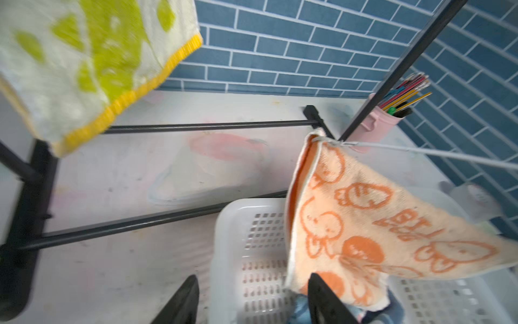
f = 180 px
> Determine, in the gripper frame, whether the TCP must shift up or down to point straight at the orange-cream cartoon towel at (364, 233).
Down.
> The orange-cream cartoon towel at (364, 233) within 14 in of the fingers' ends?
Yes.
